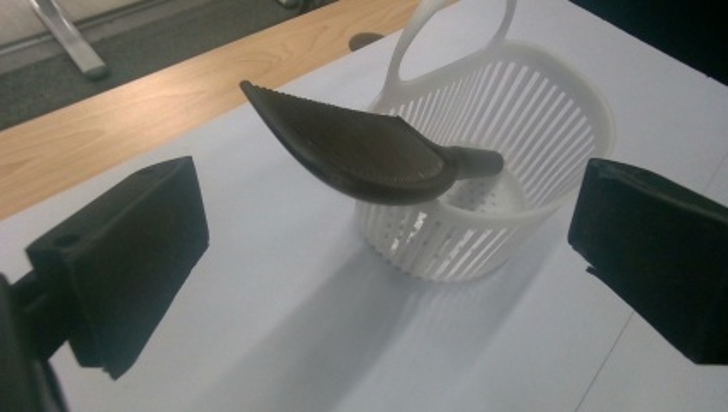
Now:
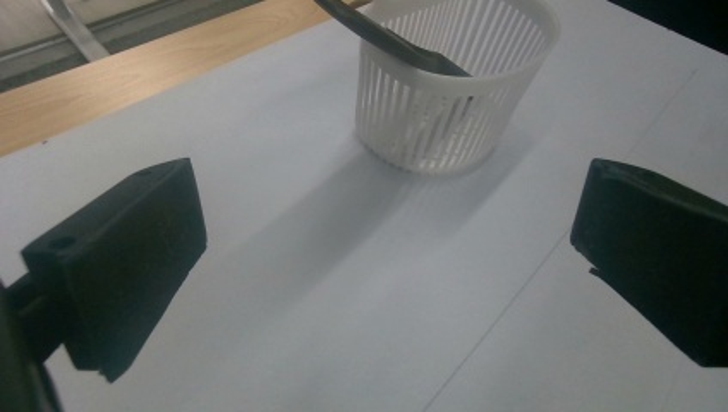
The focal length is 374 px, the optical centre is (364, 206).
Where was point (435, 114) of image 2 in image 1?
[456, 239]
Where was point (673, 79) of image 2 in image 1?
[717, 141]
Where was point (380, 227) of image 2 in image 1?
[383, 355]
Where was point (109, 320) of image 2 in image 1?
on the gripper
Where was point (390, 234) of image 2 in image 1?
[395, 365]
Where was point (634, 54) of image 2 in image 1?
[671, 108]
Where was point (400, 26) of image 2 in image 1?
[413, 110]
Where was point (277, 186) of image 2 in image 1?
[260, 297]
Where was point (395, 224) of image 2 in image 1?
[402, 350]
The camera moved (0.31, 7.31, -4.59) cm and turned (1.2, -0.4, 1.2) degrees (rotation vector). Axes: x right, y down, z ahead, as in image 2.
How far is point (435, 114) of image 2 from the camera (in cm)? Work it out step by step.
Match in image 1: (456, 239)
Lens distortion: small
With the camera's turn undone = (456, 239) rotated by (-1.2, 0.4, -1.2) degrees = (460, 245)
Parallax in y = 245 - 114 = 131 px
Pixels from centre = 245 - 206 = 39 px
Depth = (focal length * move down - pixels from centre * move ahead) / parallax = (374 * 7.31 - 39 * (-4.59)) / 131 = (2733.94 - (-179.01)) / 131 = 2912.95 / 131 = 22.2 cm
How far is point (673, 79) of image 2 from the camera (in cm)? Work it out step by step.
Match in image 1: (717, 141)
Lens distortion: small
With the camera's turn undone = (717, 141) rotated by (-1.2, 0.4, -1.2) degrees = (719, 141)
Parallax in y = 141 - 79 = 62 px
Pixels from centre = 141 - 206 = -65 px
Depth = (focal length * move down - pixels from centre * move ahead) / parallax = (374 * 7.31 - (-65) * (-4.59)) / 62 = (2733.94 - 298.35) / 62 = 2435.59 / 62 = 39.3 cm
